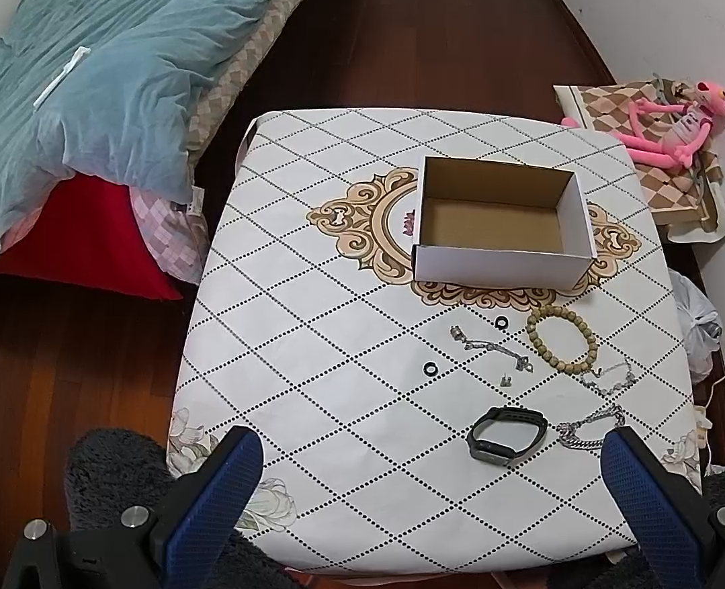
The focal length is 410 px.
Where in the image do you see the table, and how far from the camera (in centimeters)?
(306,324), 42.8 centimeters

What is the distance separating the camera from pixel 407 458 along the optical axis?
1.172 feet

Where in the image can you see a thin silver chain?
[490, 347]

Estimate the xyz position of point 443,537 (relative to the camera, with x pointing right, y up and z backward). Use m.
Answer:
(0.066, -0.219, -0.320)

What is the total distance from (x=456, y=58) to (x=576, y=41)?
67.4cm

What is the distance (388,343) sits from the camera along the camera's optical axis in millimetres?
410

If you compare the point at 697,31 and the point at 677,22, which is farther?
the point at 677,22

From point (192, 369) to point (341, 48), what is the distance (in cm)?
147.7

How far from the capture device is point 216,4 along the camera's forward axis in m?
0.621

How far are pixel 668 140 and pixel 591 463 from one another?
86.1 centimetres

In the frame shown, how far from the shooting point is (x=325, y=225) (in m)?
0.484

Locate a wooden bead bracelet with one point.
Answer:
(562, 338)

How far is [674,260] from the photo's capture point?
83.5 centimetres

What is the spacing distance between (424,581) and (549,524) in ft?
1.592

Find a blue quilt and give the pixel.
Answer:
[91,55]

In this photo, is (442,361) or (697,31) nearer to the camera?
(442,361)

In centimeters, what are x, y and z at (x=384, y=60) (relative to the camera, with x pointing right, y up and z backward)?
(5.4, 88.2, -138.2)

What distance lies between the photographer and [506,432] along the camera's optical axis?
1.174ft

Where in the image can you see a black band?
[507, 434]

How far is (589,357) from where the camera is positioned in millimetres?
375

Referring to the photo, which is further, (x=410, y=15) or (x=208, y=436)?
(x=410, y=15)

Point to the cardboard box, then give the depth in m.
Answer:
(504, 221), 0.463 m

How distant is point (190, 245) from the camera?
634mm
